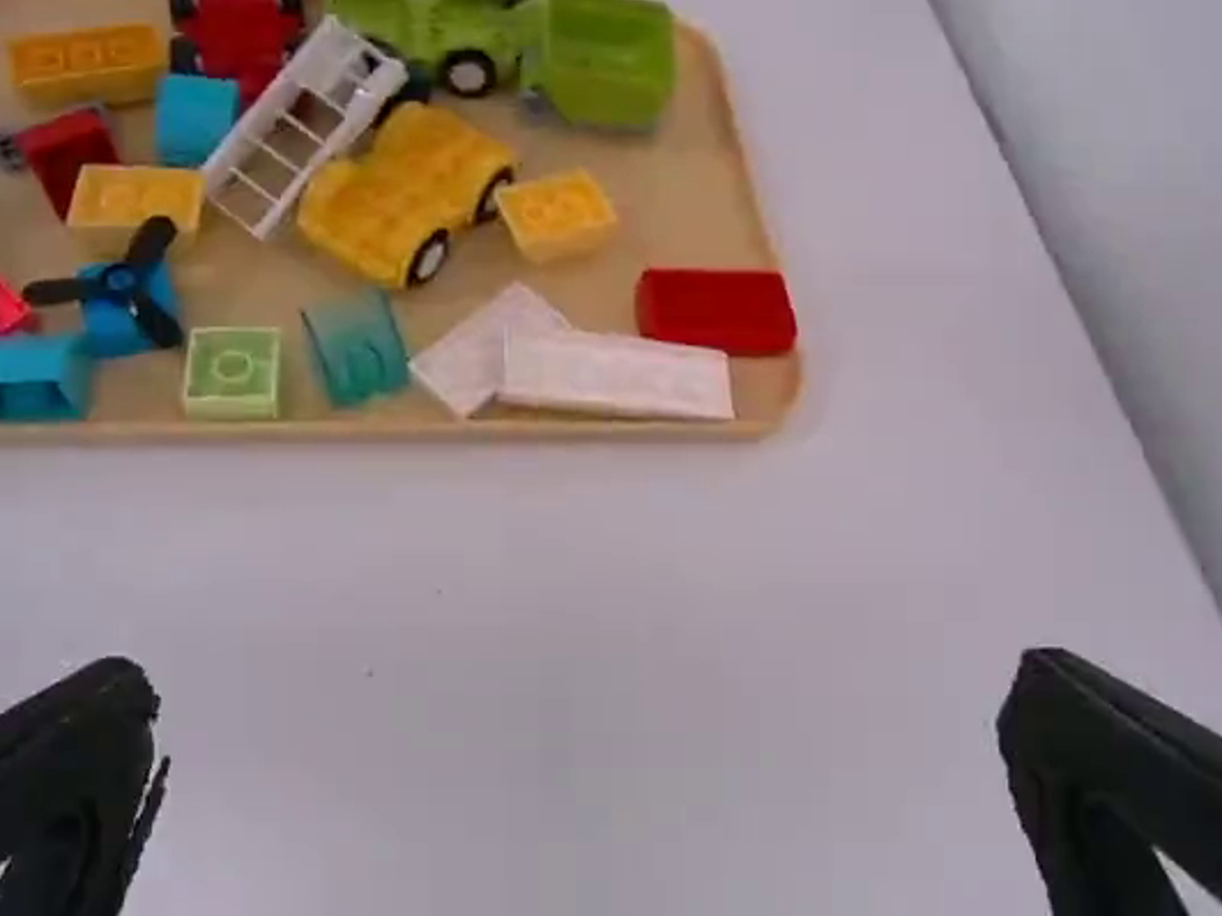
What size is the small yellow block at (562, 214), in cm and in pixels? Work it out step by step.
Real size ≈ 4.8 cm
Endpoints: (508, 228), (609, 203)
Apparent size = √((609 - 508)² + (228 - 203)²) = 104 px
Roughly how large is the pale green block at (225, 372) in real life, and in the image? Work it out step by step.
Real size ≈ 3.4 cm
Endpoints: (186, 370), (280, 376)
Apparent size = √((280 - 186)² + (376 - 370)²) = 94 px
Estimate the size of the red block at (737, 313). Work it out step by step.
Real size ≈ 6.8 cm
Endpoints: (636, 313), (792, 313)
Apparent size = 792 - 636 = 156 px
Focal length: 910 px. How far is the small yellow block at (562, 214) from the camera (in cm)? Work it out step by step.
Distance = focal length × real size / apparent size = 910 × 4.8 / 104 = 42.0 cm
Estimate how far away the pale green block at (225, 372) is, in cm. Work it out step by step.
Distance = focal length × real size / apparent size = 910 × 3.4 / 94 = 32.9 cm
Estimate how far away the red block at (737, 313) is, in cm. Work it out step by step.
Distance = focal length × real size / apparent size = 910 × 6.8 / 156 = 39.7 cm
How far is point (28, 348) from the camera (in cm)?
31.2
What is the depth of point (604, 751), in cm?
30.4
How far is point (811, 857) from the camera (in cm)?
29.7
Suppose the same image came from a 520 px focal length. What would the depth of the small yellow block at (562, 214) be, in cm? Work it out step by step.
Distance = focal length × real size / apparent size = 520 × 4.8 / 104 = 24.0 cm
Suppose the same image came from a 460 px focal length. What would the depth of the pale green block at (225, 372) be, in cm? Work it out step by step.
Distance = focal length × real size / apparent size = 460 × 3.4 / 94 = 16.6 cm
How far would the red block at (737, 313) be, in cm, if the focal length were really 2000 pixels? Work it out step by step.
Distance = focal length × real size / apparent size = 2000 × 6.8 / 156 = 87.2 cm
